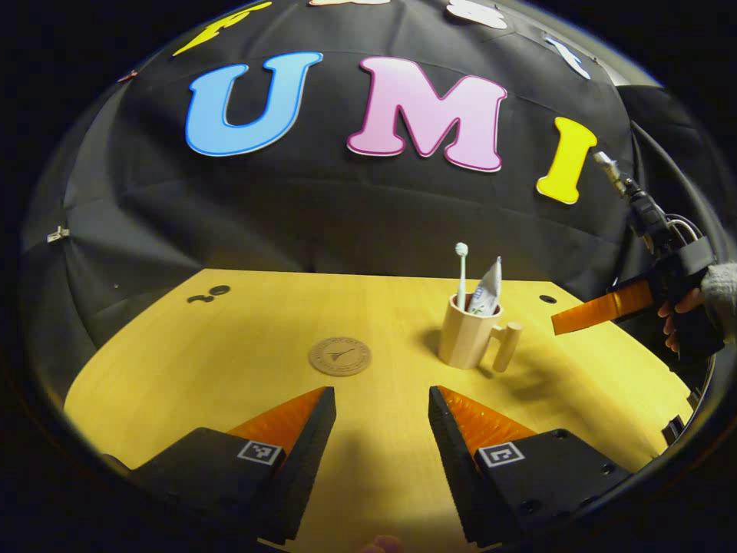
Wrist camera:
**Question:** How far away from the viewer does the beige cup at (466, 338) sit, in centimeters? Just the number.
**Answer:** 27.9

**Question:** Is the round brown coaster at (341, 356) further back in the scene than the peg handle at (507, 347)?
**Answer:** yes

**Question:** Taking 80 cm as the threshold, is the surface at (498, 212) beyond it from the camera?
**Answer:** no

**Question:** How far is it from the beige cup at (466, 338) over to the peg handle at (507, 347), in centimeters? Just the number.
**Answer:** 5.5

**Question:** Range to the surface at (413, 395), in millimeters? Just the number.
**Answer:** 258

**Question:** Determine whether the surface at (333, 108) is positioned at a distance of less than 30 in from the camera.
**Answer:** yes

